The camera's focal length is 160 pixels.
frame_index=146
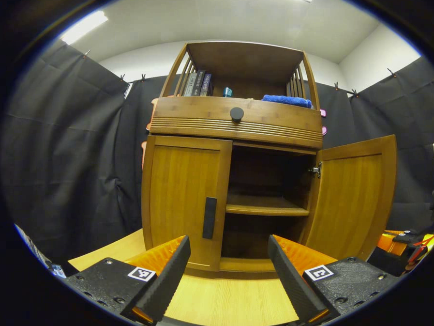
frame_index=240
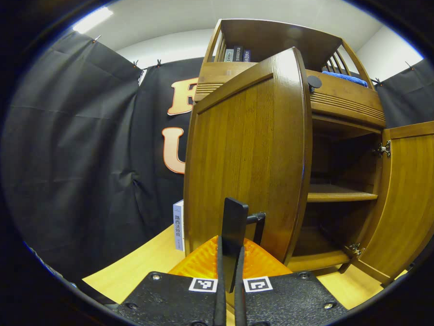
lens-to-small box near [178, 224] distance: 23.0 in
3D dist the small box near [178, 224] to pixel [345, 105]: 29.4 in
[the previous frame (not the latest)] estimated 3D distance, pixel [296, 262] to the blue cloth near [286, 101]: 20.9 in
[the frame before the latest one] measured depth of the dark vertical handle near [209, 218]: 16.0 in
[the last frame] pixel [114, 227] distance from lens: 31.7 in
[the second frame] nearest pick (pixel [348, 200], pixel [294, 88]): Pixel [294, 88]
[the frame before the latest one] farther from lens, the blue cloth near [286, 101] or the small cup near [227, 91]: The small cup
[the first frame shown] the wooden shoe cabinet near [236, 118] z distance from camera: 16.2 in
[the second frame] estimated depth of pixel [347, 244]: 13.8 in
